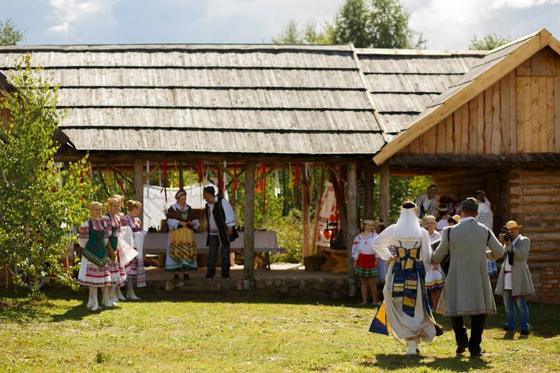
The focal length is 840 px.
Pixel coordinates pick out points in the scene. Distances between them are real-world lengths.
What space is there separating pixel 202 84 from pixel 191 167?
189 centimetres

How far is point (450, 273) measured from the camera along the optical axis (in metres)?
9.38

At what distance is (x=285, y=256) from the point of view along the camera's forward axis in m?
22.4

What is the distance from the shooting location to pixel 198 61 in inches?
684

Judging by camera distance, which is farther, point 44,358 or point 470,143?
point 470,143

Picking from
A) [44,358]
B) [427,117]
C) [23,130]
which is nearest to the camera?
[44,358]

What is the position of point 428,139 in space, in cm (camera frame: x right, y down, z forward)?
(270, -87, 1526)

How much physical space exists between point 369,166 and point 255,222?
9629mm

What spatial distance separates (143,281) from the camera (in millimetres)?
14047

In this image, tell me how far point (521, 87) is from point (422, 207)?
9.75 ft

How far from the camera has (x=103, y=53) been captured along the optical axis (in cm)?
1745

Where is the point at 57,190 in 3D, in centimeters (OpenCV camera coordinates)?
(-336, 6, 1268)

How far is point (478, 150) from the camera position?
50.1 feet

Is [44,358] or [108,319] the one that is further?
[108,319]

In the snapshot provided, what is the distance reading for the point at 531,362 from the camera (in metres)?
9.06

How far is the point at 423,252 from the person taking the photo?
31.6ft

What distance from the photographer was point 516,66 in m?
15.1

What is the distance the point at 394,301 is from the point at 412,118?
7062mm

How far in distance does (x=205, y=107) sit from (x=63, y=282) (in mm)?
4762

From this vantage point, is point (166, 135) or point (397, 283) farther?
point (166, 135)

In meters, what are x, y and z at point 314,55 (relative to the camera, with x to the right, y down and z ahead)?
(0.74, -2.79, 17.81)

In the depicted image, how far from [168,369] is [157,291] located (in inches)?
261

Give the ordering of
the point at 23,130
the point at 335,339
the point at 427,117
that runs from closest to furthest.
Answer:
the point at 335,339
the point at 23,130
the point at 427,117
